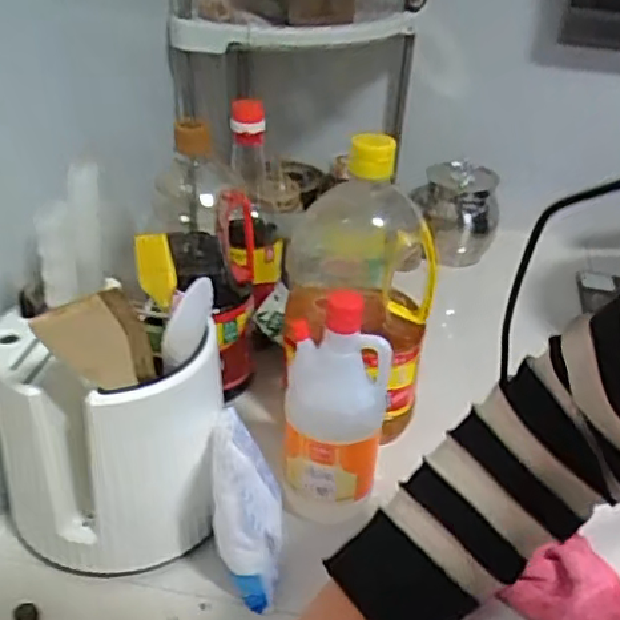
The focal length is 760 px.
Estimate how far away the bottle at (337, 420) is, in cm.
66.1
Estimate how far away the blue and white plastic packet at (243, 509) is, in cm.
64.1
